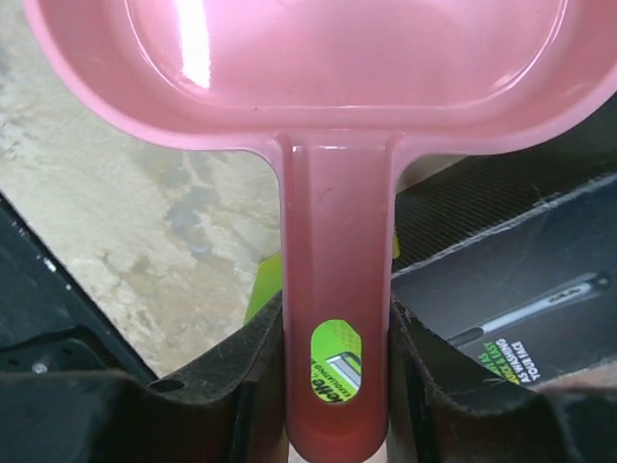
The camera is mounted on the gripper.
Input: Along the viewing direction, how far away is the pink plastic dustpan at pixel <344, 60>?
Output: 12.6 centimetres
Input: Along the viewing direction, how far away is point <8, 100>?
Output: 20.6 centimetres
Input: Along the viewing direction, how far away is point <514, 157>?
Output: 17.5 centimetres
Input: Along the viewing direction, how far away is point <544, 18>?
Output: 11.6 centimetres
